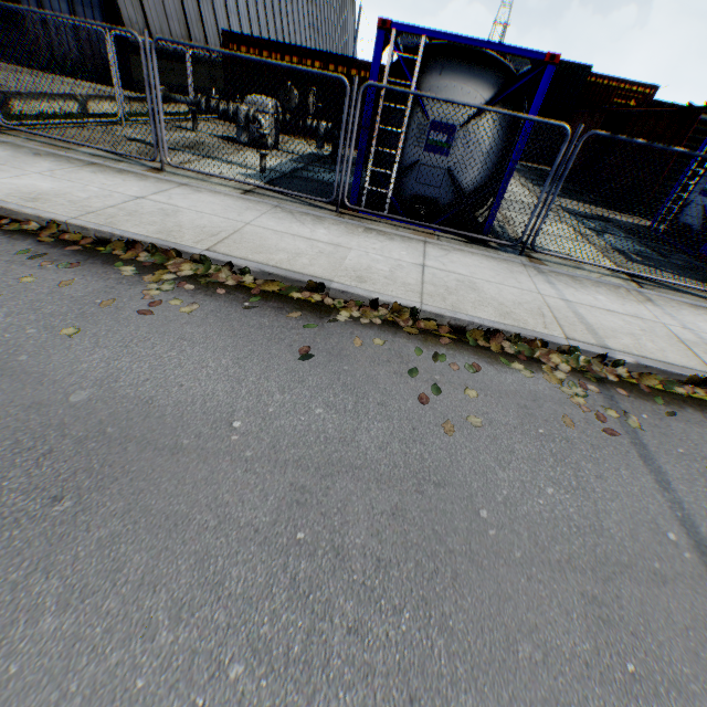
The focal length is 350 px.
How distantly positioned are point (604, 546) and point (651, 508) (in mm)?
697

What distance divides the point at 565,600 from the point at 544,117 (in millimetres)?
31698

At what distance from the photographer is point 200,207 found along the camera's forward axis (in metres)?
6.02

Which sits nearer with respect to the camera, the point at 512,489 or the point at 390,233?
the point at 512,489

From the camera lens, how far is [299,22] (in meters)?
28.3

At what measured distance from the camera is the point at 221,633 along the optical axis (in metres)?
1.72

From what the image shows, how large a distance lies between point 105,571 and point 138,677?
54cm

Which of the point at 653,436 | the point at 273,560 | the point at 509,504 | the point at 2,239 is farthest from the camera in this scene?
the point at 2,239

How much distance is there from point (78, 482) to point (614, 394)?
16.4 feet

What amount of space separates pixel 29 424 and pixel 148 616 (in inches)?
64.3

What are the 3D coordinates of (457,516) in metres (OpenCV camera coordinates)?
(0.72, 1.13, 2.45)

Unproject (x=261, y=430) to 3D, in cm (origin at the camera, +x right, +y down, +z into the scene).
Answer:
(-72, 60, 274)

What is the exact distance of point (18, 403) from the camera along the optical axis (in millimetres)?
2557

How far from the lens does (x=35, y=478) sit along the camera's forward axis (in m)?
2.16

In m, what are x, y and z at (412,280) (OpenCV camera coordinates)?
(0.85, -1.06, 5.10)

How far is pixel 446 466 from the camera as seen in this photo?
2.77m

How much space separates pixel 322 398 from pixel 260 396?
53 cm

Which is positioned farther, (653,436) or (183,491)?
(653,436)

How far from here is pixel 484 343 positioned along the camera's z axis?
4375 mm

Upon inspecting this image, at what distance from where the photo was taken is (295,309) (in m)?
4.27

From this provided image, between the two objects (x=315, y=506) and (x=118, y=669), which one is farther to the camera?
(x=315, y=506)

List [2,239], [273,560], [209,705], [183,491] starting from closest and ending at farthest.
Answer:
1. [209,705]
2. [273,560]
3. [183,491]
4. [2,239]

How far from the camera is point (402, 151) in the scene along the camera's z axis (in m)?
6.72
